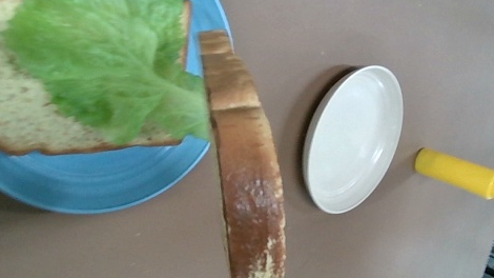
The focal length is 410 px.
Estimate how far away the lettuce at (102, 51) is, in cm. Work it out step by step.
Actual size ≈ 11.0 cm
Opposite edges: (26, 71), (184, 31)
Size in pixels = √((184 - 26)² + (71 - 31)²) = 163 px
Distance from the camera = focal length × actual size / size in pixels = 410 × 11.0 / 163 = 27.7 cm
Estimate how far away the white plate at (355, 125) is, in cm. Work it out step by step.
Actual size ≈ 19.9 cm
Opposite edges: (323, 209), (380, 67)
Size in pixels = √((380 - 323)² + (209 - 67)²) = 153 px
Distance from the camera = focal length × actual size / size in pixels = 410 × 19.9 / 153 = 53.3 cm
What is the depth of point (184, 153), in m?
0.354
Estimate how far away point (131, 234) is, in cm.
36.2
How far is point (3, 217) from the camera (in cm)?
28.5
